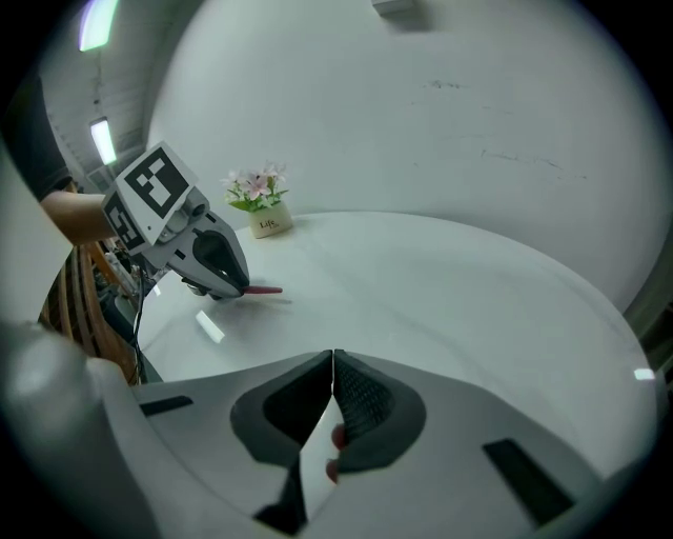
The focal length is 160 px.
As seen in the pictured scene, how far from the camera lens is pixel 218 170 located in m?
0.644

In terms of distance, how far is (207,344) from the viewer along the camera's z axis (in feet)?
0.534

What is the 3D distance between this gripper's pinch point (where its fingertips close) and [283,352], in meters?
0.071

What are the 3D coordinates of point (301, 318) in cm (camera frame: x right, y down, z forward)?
(-4.3, 5.4, 18.2)

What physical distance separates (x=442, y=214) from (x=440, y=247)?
0.569ft

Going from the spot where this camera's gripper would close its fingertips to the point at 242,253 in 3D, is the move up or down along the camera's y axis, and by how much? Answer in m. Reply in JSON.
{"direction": "up", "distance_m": 0.081}

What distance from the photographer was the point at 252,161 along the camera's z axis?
1.718 ft

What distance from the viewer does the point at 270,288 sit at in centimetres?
20.7

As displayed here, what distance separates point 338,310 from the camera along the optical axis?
0.603 feet

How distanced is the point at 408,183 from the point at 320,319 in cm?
38.4

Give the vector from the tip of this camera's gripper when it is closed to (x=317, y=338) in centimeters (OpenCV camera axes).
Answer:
(-1.4, 1.5, 5.1)

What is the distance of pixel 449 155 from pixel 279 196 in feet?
1.442

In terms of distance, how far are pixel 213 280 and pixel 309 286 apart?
12.4 centimetres

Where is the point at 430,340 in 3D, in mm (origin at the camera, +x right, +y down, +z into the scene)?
(89, 65, 134)

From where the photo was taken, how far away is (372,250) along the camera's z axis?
0.277 metres

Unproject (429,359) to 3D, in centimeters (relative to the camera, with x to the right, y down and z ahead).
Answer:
(8.2, 7.7, 12.0)

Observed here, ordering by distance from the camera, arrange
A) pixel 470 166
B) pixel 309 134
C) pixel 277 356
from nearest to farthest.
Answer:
pixel 277 356, pixel 470 166, pixel 309 134

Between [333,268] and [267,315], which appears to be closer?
[267,315]

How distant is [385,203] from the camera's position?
1.360ft

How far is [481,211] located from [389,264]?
31.0cm

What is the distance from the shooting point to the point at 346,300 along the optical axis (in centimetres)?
19.3

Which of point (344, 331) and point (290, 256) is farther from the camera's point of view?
point (290, 256)

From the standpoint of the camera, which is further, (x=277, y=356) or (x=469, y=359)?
(x=277, y=356)

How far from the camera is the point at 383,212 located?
16.94 inches

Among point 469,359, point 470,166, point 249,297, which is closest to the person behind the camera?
point 469,359

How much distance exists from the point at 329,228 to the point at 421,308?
291 millimetres

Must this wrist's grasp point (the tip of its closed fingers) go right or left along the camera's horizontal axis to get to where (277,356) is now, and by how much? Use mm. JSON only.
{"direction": "left", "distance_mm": 55}
